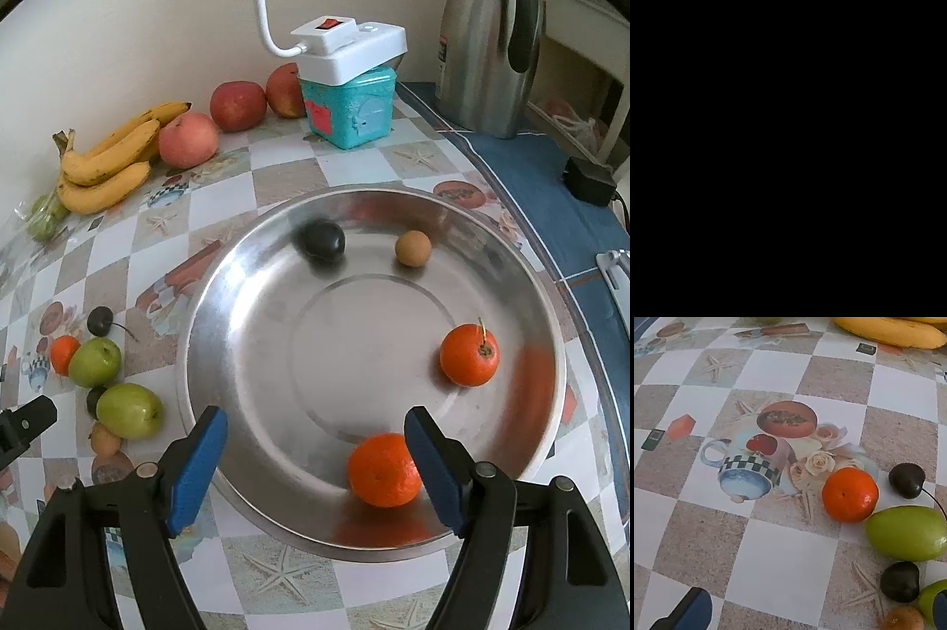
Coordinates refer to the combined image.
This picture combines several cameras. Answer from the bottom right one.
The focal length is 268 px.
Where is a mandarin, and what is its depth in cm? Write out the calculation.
Pixel: (850, 493)
Endpoints: (824, 483), (874, 508)
Size in pixels = √((874 − 824)² + (508 − 483)²) = 56 px
Actual size ≈ 3.6 cm
Distance = focal length × actual size ÷ size in pixels = 268 × 3.6 ÷ 56 = 17.2 cm
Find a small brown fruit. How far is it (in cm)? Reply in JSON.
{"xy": [901, 624], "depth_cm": 14.5}
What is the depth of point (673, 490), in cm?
20.0
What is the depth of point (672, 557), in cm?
18.0
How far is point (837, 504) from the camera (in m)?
0.17
